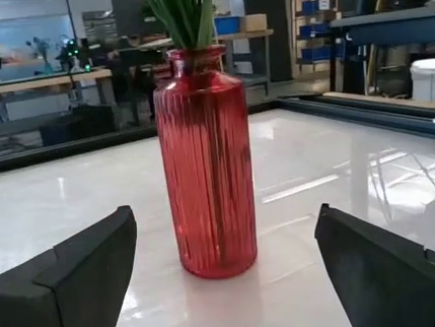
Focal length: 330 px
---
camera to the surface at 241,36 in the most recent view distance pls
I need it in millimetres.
roughly 3875 millimetres

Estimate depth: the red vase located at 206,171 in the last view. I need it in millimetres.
roughly 177 millimetres

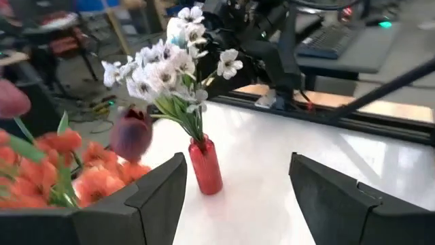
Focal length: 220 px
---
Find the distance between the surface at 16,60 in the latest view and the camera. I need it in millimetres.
roughly 2127 millimetres

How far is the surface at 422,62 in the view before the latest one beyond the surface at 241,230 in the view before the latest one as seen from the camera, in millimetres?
roughly 2459 millimetres

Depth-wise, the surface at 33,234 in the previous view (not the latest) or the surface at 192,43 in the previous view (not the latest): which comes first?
the surface at 192,43 in the previous view (not the latest)

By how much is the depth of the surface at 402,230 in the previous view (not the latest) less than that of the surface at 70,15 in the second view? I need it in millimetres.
2510 millimetres

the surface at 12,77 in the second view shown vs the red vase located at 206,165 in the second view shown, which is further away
the surface at 12,77 in the second view shown

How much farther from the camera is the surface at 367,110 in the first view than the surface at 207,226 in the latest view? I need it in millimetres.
79 millimetres

